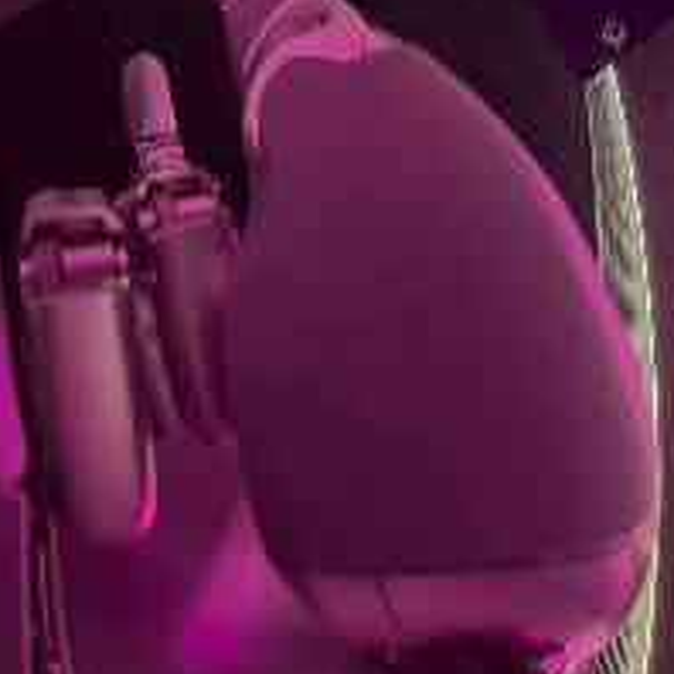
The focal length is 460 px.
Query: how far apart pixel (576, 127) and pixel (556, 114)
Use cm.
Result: Best guess: 26.4 cm.
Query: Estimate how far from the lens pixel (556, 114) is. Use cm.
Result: Its depth is about 195.7 cm.
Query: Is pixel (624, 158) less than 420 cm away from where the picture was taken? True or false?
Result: true
